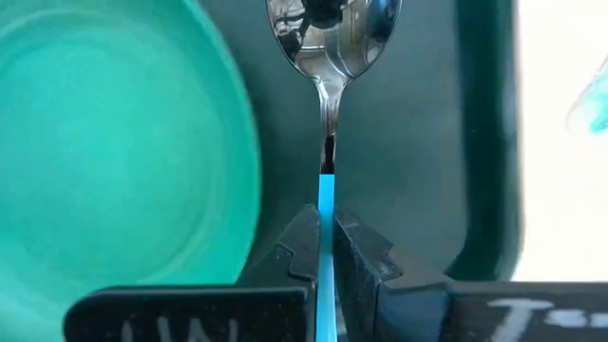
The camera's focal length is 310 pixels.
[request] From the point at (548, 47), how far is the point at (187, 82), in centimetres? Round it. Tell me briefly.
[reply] The direct distance between the point at (548, 47) and the point at (187, 82) works out to 20cm.
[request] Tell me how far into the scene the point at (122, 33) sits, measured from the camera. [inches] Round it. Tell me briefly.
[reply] The range from the camera to the point at (122, 33) is 7in.
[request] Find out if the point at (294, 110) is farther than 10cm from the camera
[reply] Yes.
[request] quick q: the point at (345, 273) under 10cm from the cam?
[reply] Yes.
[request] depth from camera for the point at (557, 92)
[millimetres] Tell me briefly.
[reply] Looking through the camera, the point at (557, 92) is about 177mm away.
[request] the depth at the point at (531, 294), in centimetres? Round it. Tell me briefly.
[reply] From the lens, the point at (531, 294) is about 4cm away.
